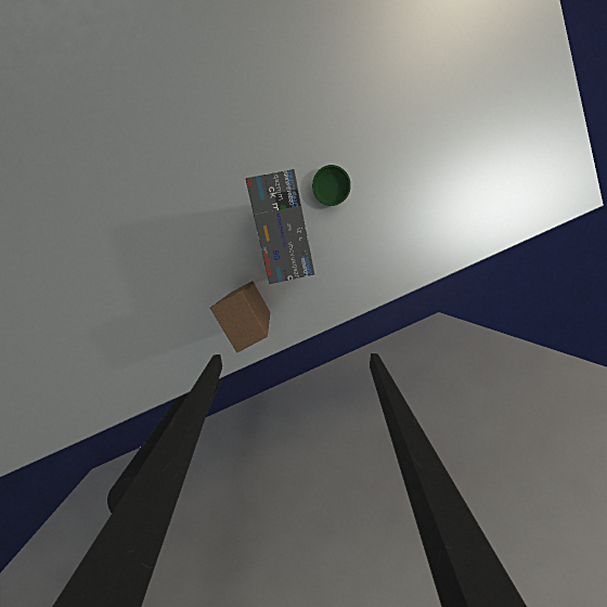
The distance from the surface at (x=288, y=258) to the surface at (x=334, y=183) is 19.4cm.
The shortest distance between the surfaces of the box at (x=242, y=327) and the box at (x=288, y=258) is 2.9cm.
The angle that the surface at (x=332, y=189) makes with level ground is 0°.
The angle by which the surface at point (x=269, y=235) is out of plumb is 90°.
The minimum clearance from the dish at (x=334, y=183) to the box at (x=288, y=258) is 3.7cm.
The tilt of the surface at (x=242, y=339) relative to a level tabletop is 0°.
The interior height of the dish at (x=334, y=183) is 1.2cm.
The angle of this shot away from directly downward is 10°.
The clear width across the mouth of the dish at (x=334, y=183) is 5.1cm.
